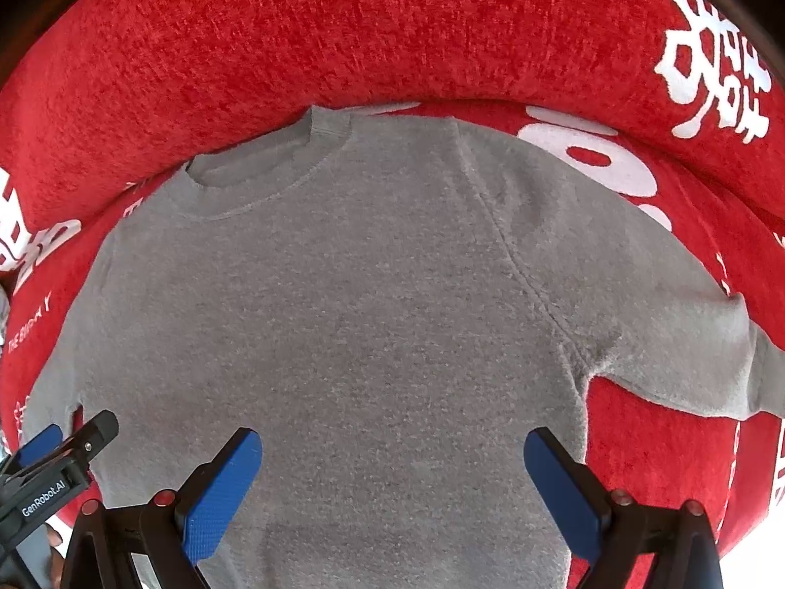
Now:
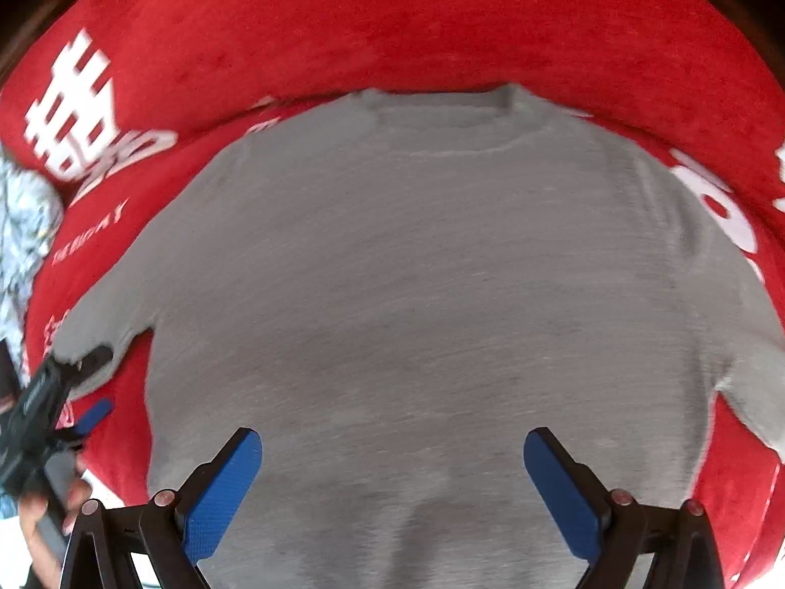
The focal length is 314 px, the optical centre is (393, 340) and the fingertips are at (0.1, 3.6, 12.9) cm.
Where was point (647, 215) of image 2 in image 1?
[463, 199]
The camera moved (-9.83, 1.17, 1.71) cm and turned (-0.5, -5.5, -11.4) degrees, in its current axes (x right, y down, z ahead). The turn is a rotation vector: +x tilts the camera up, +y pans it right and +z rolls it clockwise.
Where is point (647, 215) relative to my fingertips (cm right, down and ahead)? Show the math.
Match in image 1: (463, 199)
Lens distortion: too large to triangulate
Depth by eye ≈ 15.0 cm
Right of the camera ≈ 17.6 cm
Down from the camera ≈ -8.7 cm
Offset = (right, down, depth) - fingertips = (17.6, -8.7, 15.0) - (0.1, 3.6, 12.9) = (17.5, -12.3, 2.1) cm
Between the fingers? no
